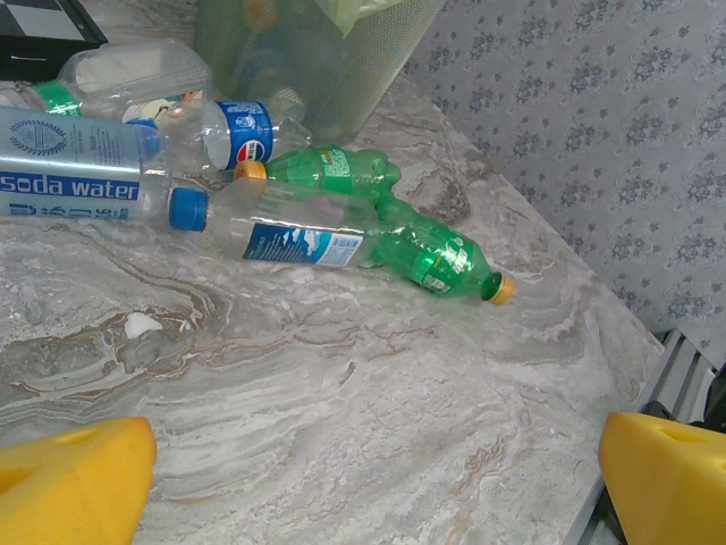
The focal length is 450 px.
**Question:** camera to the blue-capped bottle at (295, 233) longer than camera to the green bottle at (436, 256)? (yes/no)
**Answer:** no

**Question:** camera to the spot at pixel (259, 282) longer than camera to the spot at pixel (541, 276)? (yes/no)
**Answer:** no

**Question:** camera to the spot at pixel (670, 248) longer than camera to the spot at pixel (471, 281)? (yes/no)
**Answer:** yes

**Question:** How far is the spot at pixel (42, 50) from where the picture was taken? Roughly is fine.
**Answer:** 349 mm

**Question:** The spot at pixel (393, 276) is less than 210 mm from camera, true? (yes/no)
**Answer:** no

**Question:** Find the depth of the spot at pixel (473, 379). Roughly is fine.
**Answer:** 397 mm

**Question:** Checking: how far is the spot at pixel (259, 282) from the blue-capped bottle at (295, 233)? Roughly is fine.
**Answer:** 51 mm

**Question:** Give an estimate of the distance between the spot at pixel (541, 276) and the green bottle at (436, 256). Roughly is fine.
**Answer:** 233 mm

